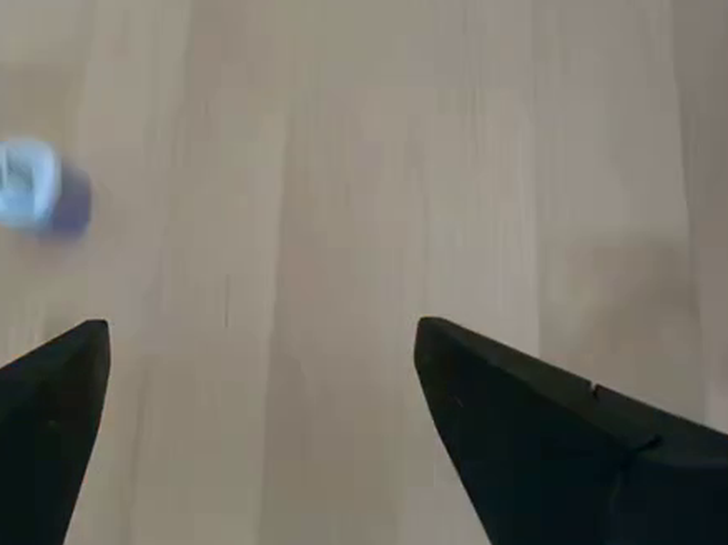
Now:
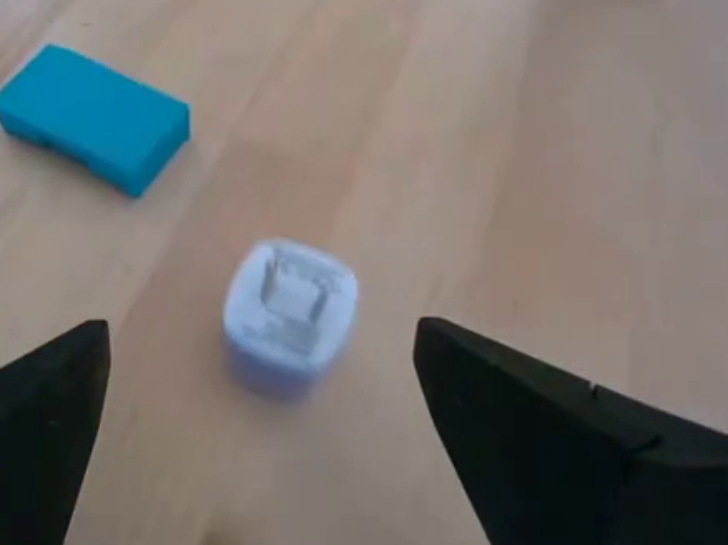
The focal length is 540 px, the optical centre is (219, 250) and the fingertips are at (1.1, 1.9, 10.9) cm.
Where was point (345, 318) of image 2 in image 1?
[48, 176]
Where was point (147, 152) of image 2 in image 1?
out of view
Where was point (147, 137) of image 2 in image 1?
out of view
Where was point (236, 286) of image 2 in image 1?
out of view
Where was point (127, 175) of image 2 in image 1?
out of view
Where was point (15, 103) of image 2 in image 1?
out of view
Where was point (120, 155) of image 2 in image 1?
out of view
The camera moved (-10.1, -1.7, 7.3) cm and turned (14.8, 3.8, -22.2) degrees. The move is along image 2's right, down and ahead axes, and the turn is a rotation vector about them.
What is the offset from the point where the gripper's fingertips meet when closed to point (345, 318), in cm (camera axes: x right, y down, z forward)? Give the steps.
Same point in image 1: (48, 176)
Lens distortion: small
Corrected for the turn = (48, 176) rotated by (-14.8, -3.8, 22.2) degrees = (26, 246)
Parallax in x = 26 - 345 = -319 px
Pixels from centre = 26 - 219 = -193 px
Depth = (focal length * move right - pixels from centre * move ahead) / parallax = (540 * (-10.1) - (-193) * 7.3) / (-319) = (-5454 - (-1408.9)) / (-319) = -4045.1 / (-319) = 12.7 cm
Right of the camera = (x - centre x) * depth / focal length = (345 - 219) * 12.7 / 540 = 3.0 cm
Down from the camera = (y - centre y) * depth / focal length = (318 - 250) * 12.7 / 540 = 1.6 cm
From the fingertips = (right, down, depth) - fingertips = (3.0, 1.6, 12.7) - (1.1, 1.9, 10.9) = (1.9, -0.3, 1.8) cm
Would the fingertips close on that exact spot? no
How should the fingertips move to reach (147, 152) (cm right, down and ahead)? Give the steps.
Same point in image 1: out of view, so can't triangulate
Depth ~ 17.8 cm
Right of the camera = (x - centre x) * depth / focal length = (147 - 219) * 17.8 / 540 = -2.4 cm
Down from the camera = (y - centre y) * depth / focal length = (152 - 250) * 17.8 / 540 = -3.2 cm
From the fingertips = (right, down, depth) - fingertips = (-2.4, -3.2, 17.8) - (1.1, 1.9, 10.9) = (-3.5, -5.1, 6.9) cm
Would the fingertips close on that exact spot? no
